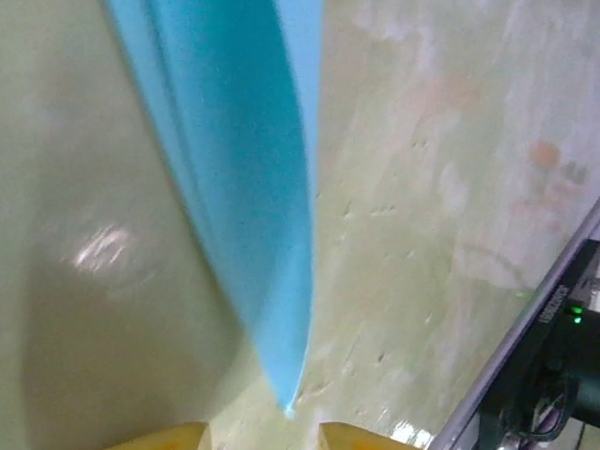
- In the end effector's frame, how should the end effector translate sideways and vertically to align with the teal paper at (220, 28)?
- It's 7 mm left and 66 mm up in the gripper's frame.
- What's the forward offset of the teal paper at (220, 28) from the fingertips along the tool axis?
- 14 mm along the approach axis.
